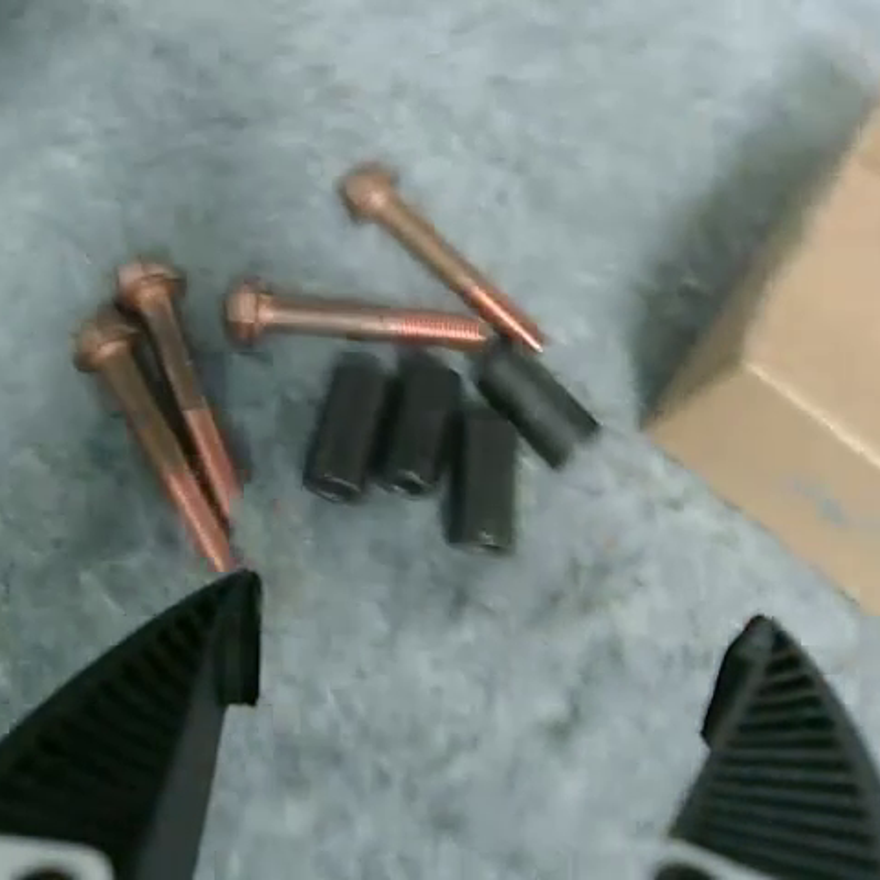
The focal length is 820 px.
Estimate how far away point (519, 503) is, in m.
0.224
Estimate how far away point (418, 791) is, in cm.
19.6
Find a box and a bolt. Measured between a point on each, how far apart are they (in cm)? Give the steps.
Box: at (772, 411), depth ≈ 19.9 cm
Bolt: at (373, 200), depth ≈ 24.4 cm
Gap in the image plane ≈ 11.3 cm
Depth gap = 24.4 - 19.9 = 4.5 cm
Distance = √(gap in the image plane² + depth gap²) = √(11.3² + 4.5²) = 12.2 cm
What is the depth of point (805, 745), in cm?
8.7
